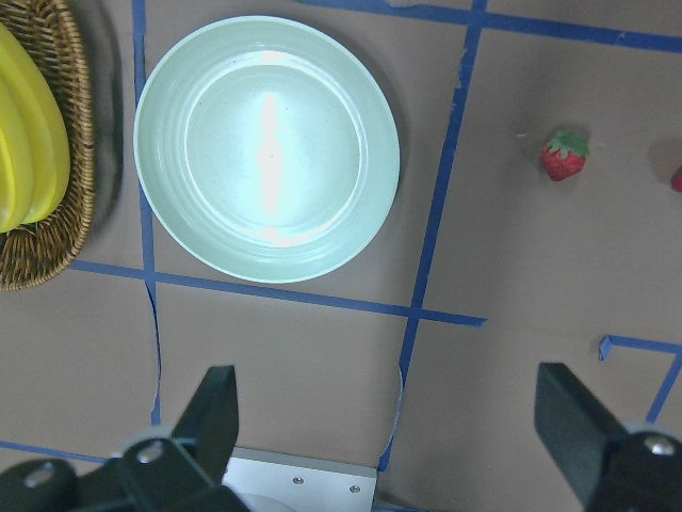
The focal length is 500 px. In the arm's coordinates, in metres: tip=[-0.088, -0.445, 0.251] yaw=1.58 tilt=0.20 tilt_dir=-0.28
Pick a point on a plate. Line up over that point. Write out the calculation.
Plate: pixel (266, 136)
Where the gripper would land: (388, 187)
Gap right in the image ≈ -0.092 m
Gap up in the image ≈ 0.037 m
Image right, in the arm's axes = (cos(yaw), sin(yaw)) = (cos(1.58), sin(1.58)) = (-0.009, 1.000)
Image up, in the arm's axes = (-sin(yaw), cos(yaw)) = (-1.000, -0.009)
Move = gap right × image right + gap up × image up = -0.092 × (-0.009, 1.000) + 0.037 × (-1.000, -0.009) = (-0.036, -0.092) m
Target = tip + move = (-0.088, -0.445) + (-0.036, -0.092) = (-0.124, -0.537) m
Length of the move = √((-0.036)² + (-0.092)²) = 0.099 m
Already lined up (within 0.02 m)? 0.099 ≥ 0.02, so no
